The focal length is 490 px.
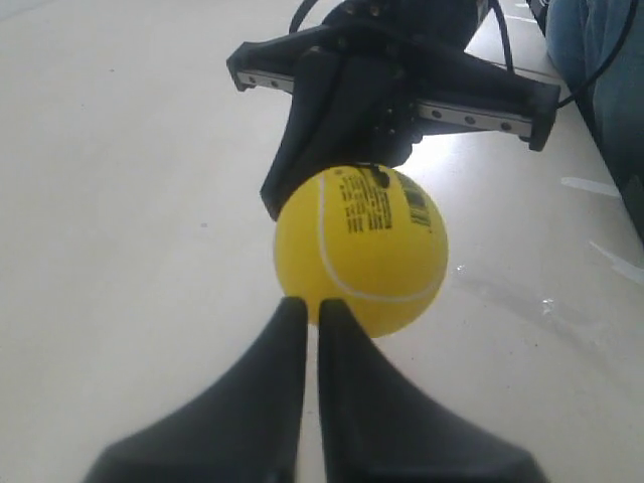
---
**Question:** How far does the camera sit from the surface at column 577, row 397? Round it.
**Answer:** ~28 cm.

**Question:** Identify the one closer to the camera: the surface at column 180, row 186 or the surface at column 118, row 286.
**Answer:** The surface at column 118, row 286.

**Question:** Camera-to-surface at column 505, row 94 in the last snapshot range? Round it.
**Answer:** ~19 cm.

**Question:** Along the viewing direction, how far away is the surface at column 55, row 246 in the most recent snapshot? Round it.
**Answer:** ~32 cm.

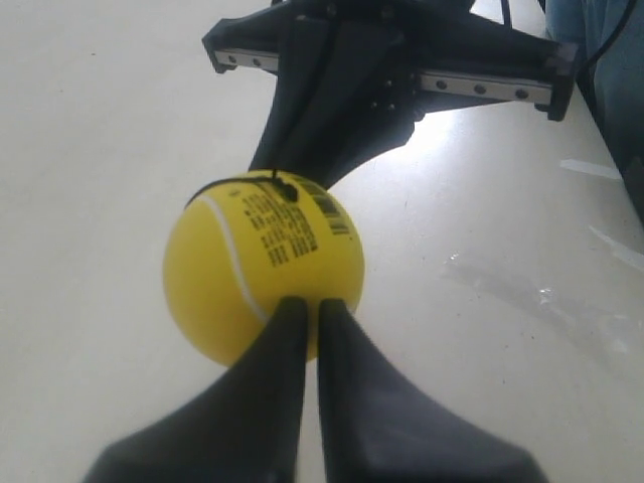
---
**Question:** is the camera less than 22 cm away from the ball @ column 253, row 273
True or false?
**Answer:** True.

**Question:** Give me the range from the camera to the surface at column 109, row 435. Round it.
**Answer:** ~23 cm.

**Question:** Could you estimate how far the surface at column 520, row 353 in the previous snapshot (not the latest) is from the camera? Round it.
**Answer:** ~30 cm.

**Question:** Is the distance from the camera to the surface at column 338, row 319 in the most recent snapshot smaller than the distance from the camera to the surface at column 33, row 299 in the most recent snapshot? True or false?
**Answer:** True.

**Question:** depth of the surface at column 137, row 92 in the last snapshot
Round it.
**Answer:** ~46 cm.

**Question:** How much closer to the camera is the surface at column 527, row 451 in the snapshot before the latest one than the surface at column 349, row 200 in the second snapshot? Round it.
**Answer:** 12 cm.

